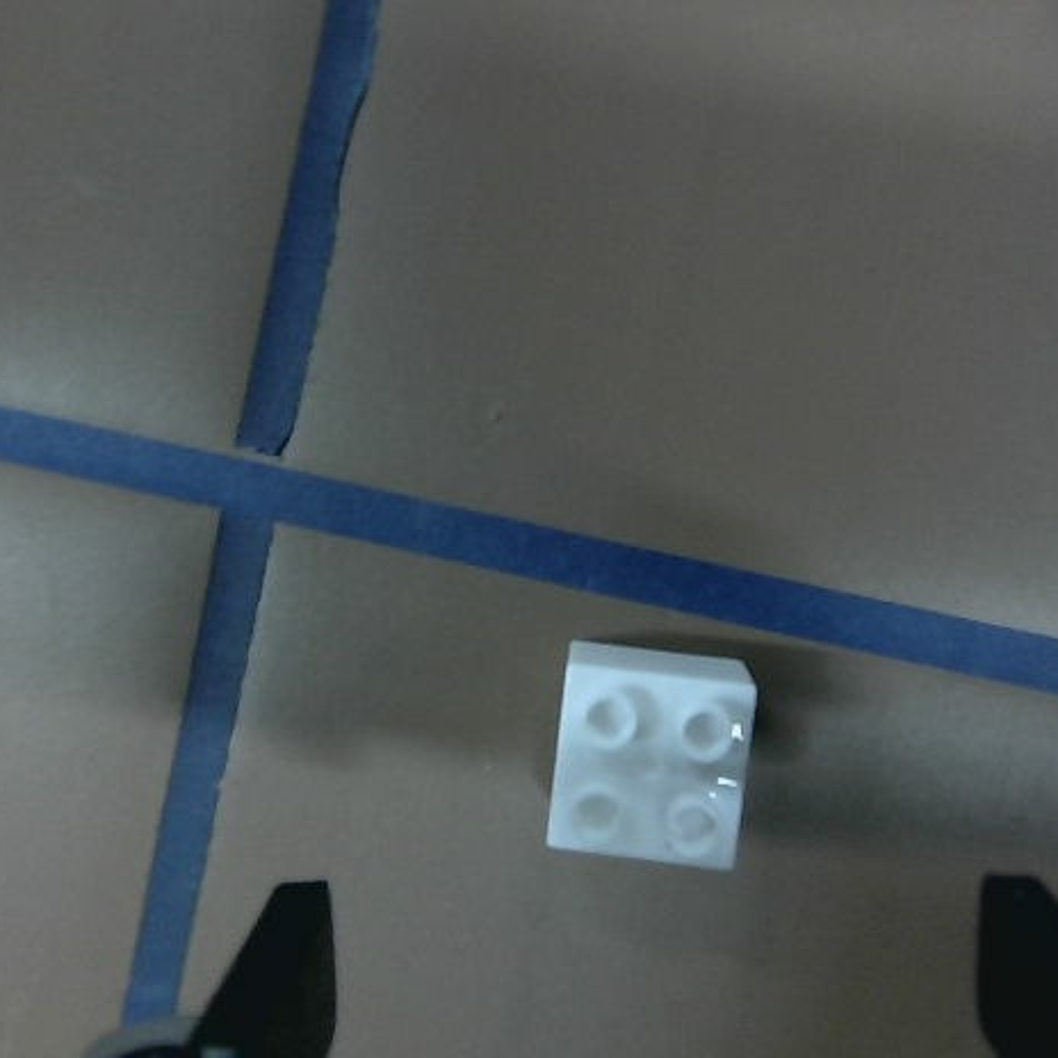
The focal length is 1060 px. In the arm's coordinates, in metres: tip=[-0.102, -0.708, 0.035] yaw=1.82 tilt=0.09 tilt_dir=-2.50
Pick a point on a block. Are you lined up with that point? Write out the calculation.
Block: pixel (655, 726)
Spot straight below the gripper: (657, 857)
Error right in the picture ≈ -0.001 m
Error up in the picture ≈ 0.022 m
Picture right, in the arm's axes = (cos(yaw), sin(yaw)) = (cos(1.82), sin(1.82)) = (-0.247, 0.969)
Picture up, in the arm's axes = (-sin(yaw), cos(yaw)) = (-0.969, -0.247)
Move = error right * picture right + error up * picture up = -0.001 * (-0.247, 0.969) + 0.022 * (-0.969, -0.247) = (-0.021, -0.006) m
Target = tip + move = (-0.102, -0.708) + (-0.021, -0.006) = (-0.123, -0.714) m
Distance to move = sqrt((-0.021)^2 + (-0.006)^2) = 0.022 m
Lined up (within 0.02 m)? 0.022 >= 0.02, so no
